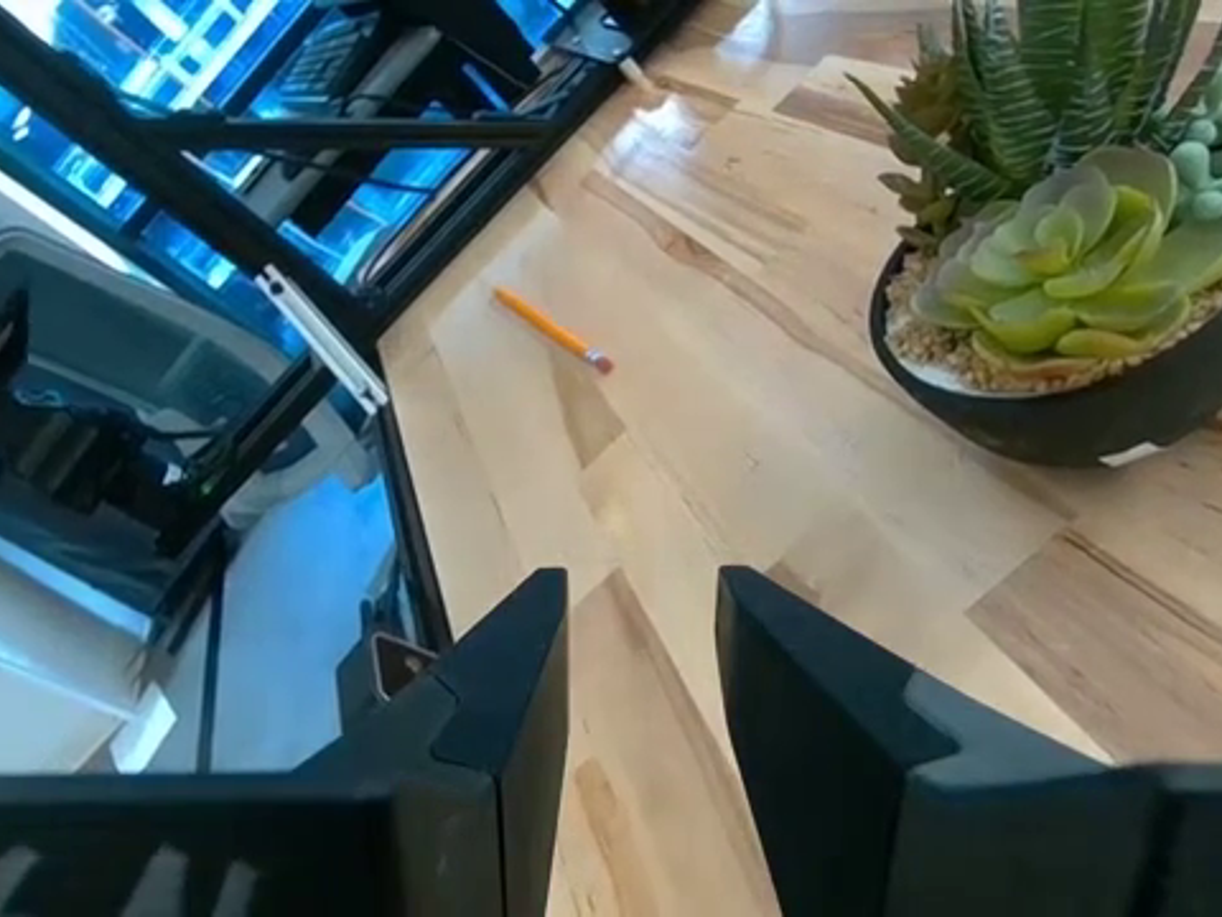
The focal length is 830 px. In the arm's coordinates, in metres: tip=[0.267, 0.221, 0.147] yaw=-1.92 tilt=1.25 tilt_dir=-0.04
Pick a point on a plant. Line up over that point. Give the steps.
Plant: pixel (1070, 278)
Going straight down, the gripper lands at: (1072, 890)
Gap right in the picture ~ 0.067 m
Gap up in the picture ~ 0.104 m
Picture right, in the arm's axes = (cos(yaw), sin(yaw)) = (cos(-1.92), sin(-1.92)) = (-0.342, -0.940)
Picture up, in the arm's axes = (-sin(yaw), cos(yaw)) = (0.940, -0.342)
Move = gap right * picture right + gap up * picture up = 0.067 * (-0.342, -0.940) + 0.104 * (0.940, -0.342) = (0.075, -0.099) m
Goal = tip + move = (0.267, 0.221) + (0.075, -0.099) = (0.342, 0.122) m
Distance to move = sqrt(0.075**2 + (-0.099)**2) = 0.124 m
Lined up already (within 0.02 m)? 0.124 >= 0.02, so no
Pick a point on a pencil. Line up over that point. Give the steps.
Pencil: pixel (566, 340)
Going straight down, the gripper lands at: (1072, 890)
Gap right in the picture ~ -0.155 m
Gap up in the picture ~ 0.334 m
Picture right, in the arm's axes = (cos(yaw), sin(yaw)) = (cos(-1.92), sin(-1.92)) = (-0.342, -0.940)
Picture up, in the arm's axes = (-sin(yaw), cos(yaw)) = (0.940, -0.342)
Move = gap right * picture right + gap up * picture up = -0.155 * (-0.342, -0.940) + 0.334 * (0.940, -0.342) = (0.367, 0.031) m
Goal = tip + move = (0.267, 0.221) + (0.367, 0.031) = (0.634, 0.252) m
Distance to move = sqrt(0.367**2 + 0.031**2) = 0.368 m
Lined up already (within 0.02 m)? 0.368 >= 0.02, so no
